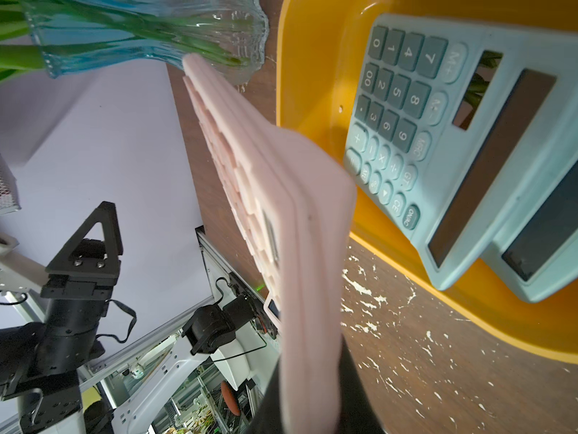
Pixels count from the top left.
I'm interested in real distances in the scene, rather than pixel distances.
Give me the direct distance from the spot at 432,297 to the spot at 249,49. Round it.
31 centimetres

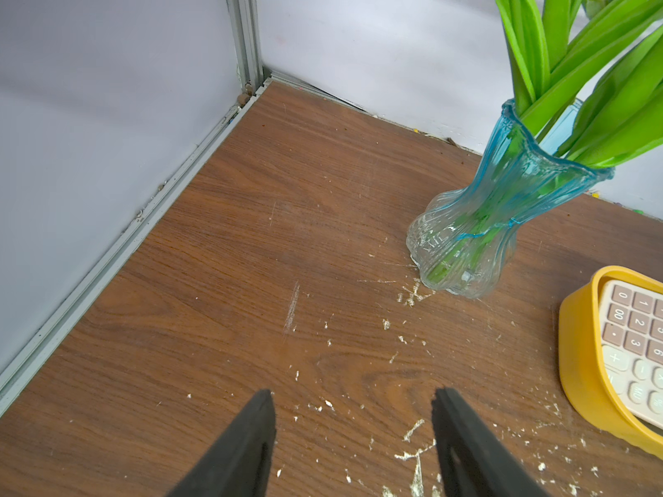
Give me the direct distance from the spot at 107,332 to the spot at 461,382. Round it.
35 centimetres

